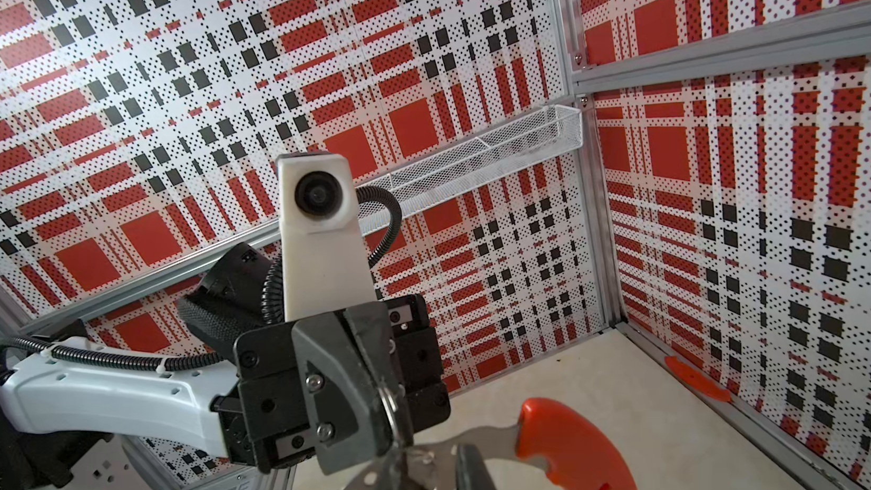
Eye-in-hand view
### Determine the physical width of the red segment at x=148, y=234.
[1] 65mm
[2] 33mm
1

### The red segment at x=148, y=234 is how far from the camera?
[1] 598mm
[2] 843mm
1

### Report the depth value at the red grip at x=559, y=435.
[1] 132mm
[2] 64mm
1

